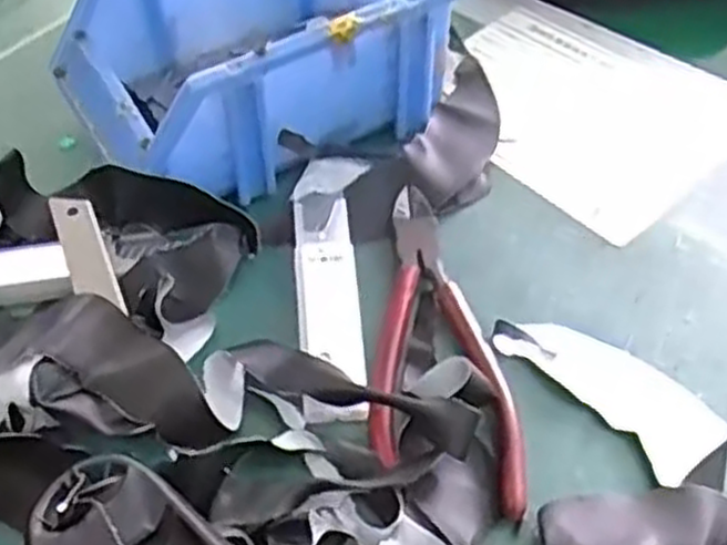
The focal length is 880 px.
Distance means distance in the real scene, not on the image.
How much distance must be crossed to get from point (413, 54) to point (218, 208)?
0.377 ft

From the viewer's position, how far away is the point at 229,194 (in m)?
0.413

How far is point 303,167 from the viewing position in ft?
1.393

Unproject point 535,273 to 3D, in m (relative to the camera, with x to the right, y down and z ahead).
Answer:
(0.075, 0.000, 0.392)

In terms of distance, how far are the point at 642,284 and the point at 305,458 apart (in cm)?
16.8

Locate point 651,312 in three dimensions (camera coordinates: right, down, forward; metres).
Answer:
(0.121, 0.017, 0.380)

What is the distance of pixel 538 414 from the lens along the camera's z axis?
1.136ft

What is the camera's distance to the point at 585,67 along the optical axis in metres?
0.492

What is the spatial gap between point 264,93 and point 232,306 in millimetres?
93

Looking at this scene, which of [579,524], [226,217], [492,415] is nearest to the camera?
[579,524]

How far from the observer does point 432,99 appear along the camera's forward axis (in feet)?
1.462

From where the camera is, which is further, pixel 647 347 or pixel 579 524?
pixel 647 347

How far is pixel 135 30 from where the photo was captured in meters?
0.454

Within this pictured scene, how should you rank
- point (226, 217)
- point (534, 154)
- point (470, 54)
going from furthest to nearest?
point (470, 54) > point (534, 154) > point (226, 217)

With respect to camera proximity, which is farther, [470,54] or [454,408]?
[470,54]

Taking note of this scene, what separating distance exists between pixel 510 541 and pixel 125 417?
14.8 cm

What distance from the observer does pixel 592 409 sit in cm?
34.6

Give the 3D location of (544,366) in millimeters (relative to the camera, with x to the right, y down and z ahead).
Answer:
(72, 38, 357)

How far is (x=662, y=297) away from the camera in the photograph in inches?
15.17

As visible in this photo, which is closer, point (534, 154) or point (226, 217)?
point (226, 217)

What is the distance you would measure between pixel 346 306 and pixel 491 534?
108mm

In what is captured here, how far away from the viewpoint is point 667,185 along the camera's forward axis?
1.405ft

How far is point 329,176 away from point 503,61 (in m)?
0.135
